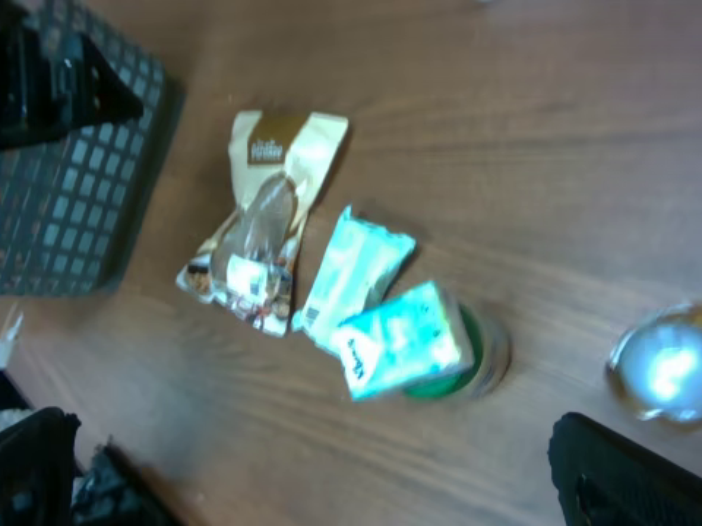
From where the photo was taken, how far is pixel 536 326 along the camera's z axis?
0.344 metres

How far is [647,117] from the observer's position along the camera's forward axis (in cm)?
33.0

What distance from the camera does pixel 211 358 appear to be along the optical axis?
1.741ft

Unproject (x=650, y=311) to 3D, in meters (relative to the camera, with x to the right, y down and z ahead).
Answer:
(0.188, 0.031, 0.308)

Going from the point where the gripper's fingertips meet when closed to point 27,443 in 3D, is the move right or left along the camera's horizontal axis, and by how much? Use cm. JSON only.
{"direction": "left", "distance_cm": 4.9}

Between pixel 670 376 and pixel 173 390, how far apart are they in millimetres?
524

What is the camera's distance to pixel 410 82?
0.450 m

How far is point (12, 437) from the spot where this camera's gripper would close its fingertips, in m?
0.054

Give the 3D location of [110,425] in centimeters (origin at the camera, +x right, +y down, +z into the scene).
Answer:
(-32.4, 21.9, 61.8)

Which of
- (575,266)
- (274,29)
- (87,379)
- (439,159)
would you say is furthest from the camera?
(87,379)

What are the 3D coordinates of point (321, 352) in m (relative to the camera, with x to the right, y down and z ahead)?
(-0.029, 0.084, 0.447)

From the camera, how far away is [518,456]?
33.4 centimetres

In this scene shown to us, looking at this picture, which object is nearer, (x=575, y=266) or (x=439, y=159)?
(x=575, y=266)

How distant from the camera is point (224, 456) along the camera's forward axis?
1.610 feet

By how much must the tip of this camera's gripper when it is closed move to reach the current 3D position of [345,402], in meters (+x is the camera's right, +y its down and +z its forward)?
(0.001, 0.089, 0.326)

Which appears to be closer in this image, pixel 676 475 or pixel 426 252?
pixel 676 475

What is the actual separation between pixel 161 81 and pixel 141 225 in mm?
205

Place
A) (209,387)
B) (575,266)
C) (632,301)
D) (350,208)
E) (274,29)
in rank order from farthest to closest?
(274,29)
(209,387)
(350,208)
(575,266)
(632,301)

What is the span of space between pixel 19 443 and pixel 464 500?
33.7 centimetres

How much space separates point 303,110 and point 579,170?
0.979ft

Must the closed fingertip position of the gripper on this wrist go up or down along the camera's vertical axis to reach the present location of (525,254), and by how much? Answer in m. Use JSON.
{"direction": "up", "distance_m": 0.040}

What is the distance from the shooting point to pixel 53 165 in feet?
1.755

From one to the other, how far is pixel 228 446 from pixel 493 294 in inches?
12.39

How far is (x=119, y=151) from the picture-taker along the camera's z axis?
0.599m

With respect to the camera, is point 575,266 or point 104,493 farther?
point 104,493

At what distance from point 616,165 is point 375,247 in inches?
7.22

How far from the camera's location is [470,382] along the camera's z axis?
0.299 meters
